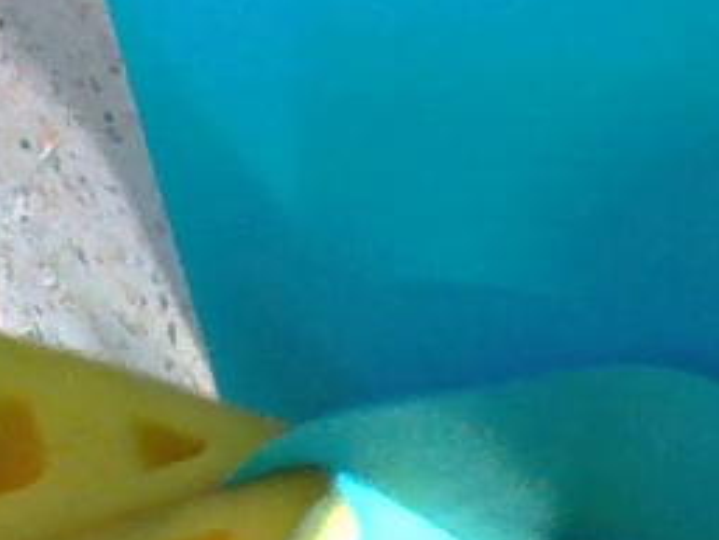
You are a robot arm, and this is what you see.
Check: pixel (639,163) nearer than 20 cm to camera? Yep.
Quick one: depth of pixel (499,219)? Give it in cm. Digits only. 8.7
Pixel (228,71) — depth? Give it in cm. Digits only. 10.9
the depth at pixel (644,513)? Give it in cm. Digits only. 8.3
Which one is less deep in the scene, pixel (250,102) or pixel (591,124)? pixel (591,124)
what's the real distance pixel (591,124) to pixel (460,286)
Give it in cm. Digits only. 2.2
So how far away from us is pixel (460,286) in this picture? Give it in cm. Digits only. 9.3
